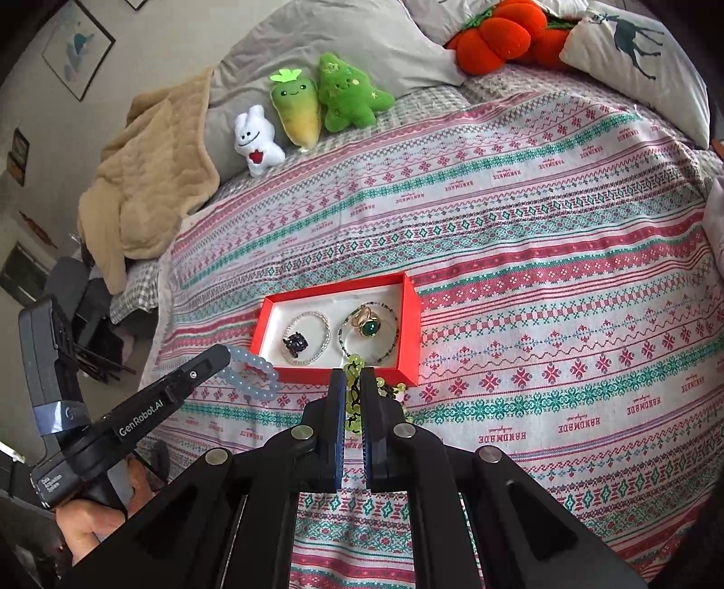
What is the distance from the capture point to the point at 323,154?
1.584ft

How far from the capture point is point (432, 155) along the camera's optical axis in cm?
36.0

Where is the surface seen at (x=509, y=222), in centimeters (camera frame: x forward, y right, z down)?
(27.9, 18.1, -9.8)

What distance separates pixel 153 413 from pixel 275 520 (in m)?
0.11

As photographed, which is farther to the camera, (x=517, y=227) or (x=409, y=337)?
(x=517, y=227)

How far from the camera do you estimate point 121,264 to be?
0.89m

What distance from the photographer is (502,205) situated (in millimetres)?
295

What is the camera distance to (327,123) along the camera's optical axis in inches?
21.72

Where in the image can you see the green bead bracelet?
[354,362]

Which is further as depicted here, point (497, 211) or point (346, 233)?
point (346, 233)

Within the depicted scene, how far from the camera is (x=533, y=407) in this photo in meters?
0.18

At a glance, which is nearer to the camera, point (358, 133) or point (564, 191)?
point (564, 191)

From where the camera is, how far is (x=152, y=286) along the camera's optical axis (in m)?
0.81

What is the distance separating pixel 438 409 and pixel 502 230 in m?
0.21

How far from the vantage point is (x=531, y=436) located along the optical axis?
0.18m

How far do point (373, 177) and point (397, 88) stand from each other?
0.38 m

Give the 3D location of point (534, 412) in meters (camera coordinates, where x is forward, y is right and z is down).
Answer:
(0.183, 0.149, 0.088)

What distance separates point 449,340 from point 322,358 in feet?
0.42
